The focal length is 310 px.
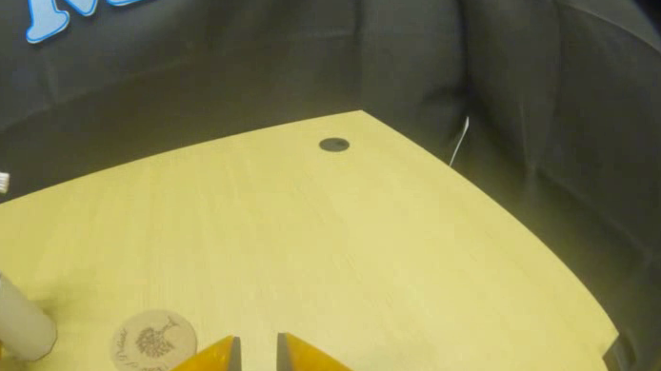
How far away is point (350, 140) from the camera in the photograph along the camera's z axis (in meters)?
0.562

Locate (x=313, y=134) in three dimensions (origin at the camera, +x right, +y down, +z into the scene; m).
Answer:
(-0.030, -0.113, 0.592)

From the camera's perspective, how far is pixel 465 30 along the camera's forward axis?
510 mm

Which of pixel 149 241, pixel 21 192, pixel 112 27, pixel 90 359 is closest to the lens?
pixel 90 359

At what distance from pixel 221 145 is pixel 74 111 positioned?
1.063 feet

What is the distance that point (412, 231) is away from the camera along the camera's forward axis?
351mm

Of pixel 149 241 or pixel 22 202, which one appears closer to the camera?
pixel 149 241

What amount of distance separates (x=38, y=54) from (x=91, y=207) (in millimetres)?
382

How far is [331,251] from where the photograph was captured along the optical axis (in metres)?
0.329

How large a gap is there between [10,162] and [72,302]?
1.637ft

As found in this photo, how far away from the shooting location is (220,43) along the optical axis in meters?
0.489

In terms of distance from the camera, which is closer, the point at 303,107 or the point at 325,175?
the point at 325,175

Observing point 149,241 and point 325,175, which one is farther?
point 325,175

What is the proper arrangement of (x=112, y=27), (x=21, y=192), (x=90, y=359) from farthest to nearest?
(x=21, y=192) → (x=112, y=27) → (x=90, y=359)

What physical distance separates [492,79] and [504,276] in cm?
41.6

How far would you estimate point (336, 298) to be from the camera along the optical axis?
0.275m

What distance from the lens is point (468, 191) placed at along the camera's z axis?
412 mm

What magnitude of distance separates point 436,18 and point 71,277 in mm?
806

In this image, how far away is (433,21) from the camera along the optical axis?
523 mm

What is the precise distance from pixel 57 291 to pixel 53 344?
91mm

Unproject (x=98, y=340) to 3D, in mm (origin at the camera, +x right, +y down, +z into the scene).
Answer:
(-224, 178, 202)

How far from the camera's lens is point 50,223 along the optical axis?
35.4 cm

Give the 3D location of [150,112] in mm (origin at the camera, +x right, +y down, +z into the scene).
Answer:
(-344, -173, 509)
